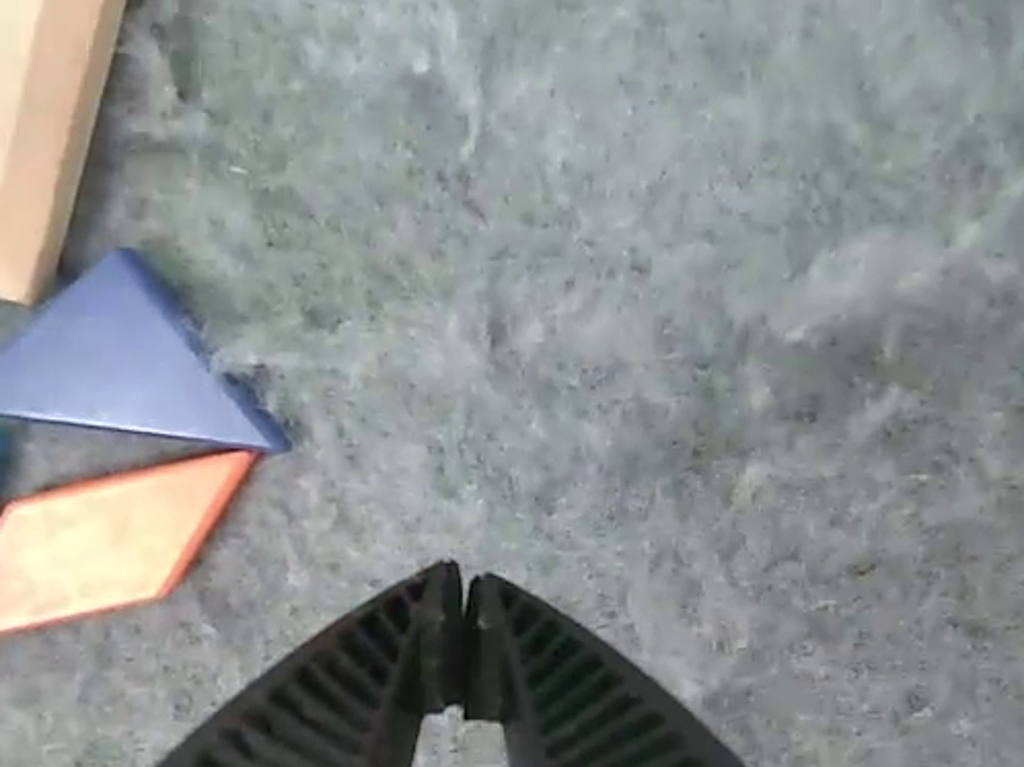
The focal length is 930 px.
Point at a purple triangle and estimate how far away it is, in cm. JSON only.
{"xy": [114, 367], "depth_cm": 18.1}
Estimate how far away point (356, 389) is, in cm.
19.2
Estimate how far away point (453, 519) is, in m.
0.198
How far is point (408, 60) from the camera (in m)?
0.181
